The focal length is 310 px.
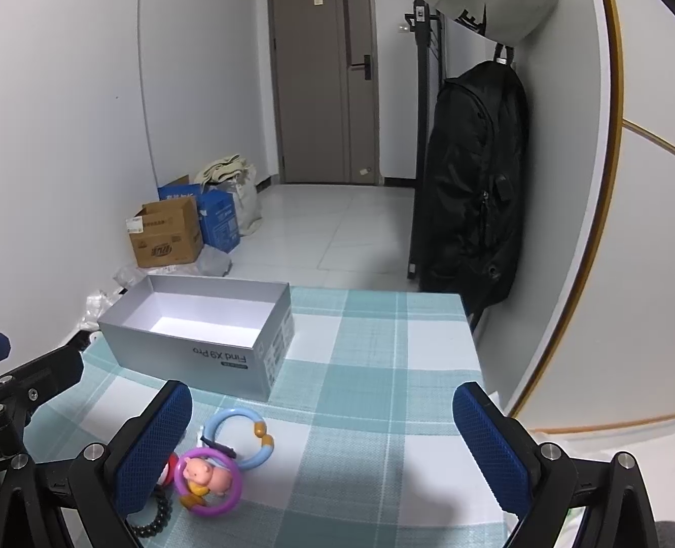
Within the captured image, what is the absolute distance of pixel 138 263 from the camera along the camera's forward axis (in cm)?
106.5

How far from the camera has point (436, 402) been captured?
235 mm

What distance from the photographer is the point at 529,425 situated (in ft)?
1.506

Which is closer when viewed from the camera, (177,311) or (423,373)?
(423,373)

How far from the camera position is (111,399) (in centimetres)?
22.8

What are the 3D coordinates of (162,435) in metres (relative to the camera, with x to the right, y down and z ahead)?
(-0.051, 0.047, 0.073)

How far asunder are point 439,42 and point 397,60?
104.7 cm

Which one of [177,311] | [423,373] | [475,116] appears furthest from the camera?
[475,116]

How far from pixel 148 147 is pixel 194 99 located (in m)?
0.474

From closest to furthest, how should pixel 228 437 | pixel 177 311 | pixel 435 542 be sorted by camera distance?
pixel 435 542 → pixel 228 437 → pixel 177 311

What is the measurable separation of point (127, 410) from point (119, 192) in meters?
1.120

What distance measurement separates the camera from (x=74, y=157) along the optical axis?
2.426ft

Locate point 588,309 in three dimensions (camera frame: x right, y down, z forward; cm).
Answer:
(34.2, 4.2, 32.3)

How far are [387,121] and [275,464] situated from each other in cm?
244.3

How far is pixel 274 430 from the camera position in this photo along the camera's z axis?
0.219 m

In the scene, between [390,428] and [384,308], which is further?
[384,308]

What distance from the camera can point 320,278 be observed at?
123.5 cm

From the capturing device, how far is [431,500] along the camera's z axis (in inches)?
6.30

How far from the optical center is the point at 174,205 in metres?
1.150

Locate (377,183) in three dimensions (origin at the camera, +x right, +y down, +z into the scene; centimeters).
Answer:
(33.0, -74.3, 247.3)

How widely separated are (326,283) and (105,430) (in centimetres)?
102.1

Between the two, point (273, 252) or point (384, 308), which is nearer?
point (384, 308)

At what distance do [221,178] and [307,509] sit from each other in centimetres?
146.5
